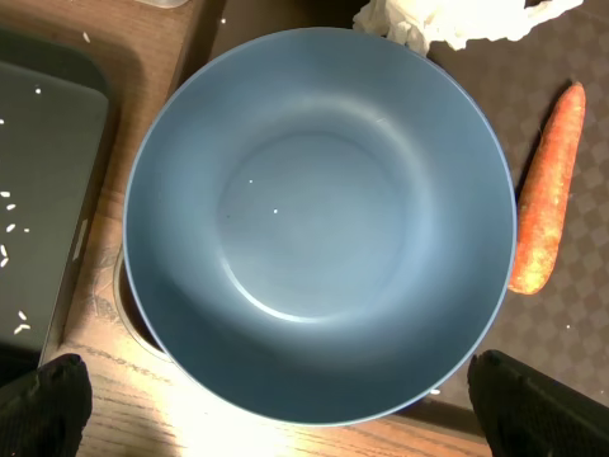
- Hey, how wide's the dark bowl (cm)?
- About 19.7 centimeters, judging by the image.
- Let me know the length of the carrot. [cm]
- Best guess, 12.8 centimeters.
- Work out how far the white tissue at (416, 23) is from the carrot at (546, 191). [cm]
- About 12.5 centimeters, straight-line.
